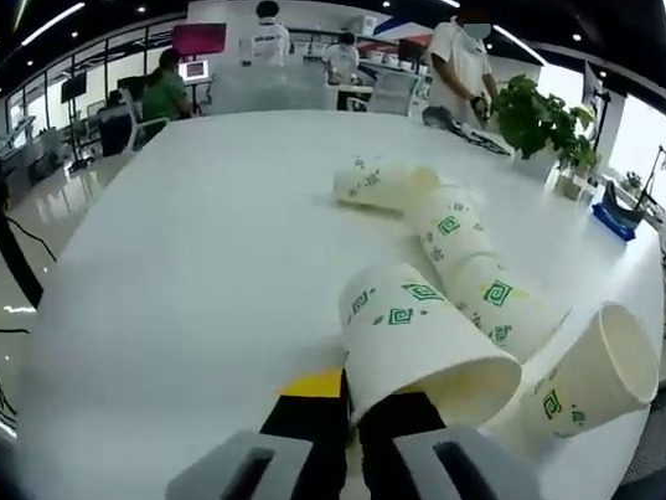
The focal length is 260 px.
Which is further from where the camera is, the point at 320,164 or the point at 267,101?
the point at 267,101

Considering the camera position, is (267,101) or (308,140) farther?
(267,101)

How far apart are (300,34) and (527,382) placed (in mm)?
5456

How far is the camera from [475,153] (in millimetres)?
679

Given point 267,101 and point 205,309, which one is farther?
point 267,101

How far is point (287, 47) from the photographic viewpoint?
5.829 ft

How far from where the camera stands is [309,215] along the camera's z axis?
30.3cm

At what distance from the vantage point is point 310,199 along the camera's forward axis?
334 millimetres

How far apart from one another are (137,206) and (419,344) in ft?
1.269

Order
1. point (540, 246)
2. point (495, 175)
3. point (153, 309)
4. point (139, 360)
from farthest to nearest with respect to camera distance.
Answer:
1. point (495, 175)
2. point (540, 246)
3. point (153, 309)
4. point (139, 360)

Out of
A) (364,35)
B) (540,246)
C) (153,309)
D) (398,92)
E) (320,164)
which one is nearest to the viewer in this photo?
(153,309)

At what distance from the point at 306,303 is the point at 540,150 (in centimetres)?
80.5

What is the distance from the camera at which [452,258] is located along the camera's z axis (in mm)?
193

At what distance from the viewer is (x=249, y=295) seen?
0.665 ft

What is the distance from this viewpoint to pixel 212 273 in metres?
0.217

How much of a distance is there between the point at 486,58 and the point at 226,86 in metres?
1.620

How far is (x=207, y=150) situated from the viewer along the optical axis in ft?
1.558

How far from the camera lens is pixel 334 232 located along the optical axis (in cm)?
28.0

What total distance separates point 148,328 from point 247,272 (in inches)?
4.01

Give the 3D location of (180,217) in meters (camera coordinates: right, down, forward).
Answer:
(-0.186, -0.038, 0.280)

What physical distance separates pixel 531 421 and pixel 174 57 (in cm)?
253.2

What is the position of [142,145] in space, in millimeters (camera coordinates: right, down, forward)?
(-1486, -786, 1512)

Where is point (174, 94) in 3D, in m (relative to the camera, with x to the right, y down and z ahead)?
(-1.254, -1.185, 1.502)
